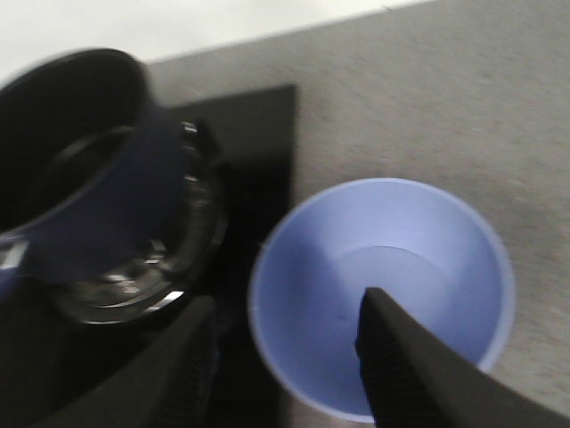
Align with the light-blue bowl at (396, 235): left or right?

right

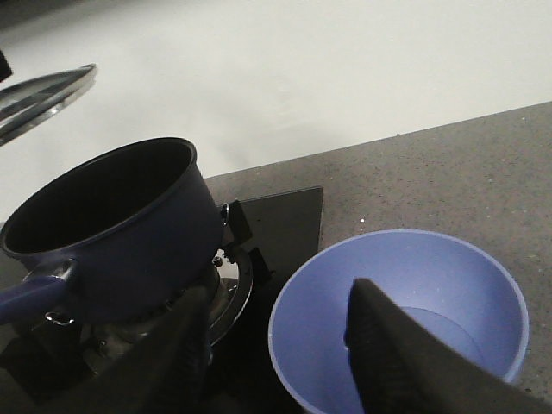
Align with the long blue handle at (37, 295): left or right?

left

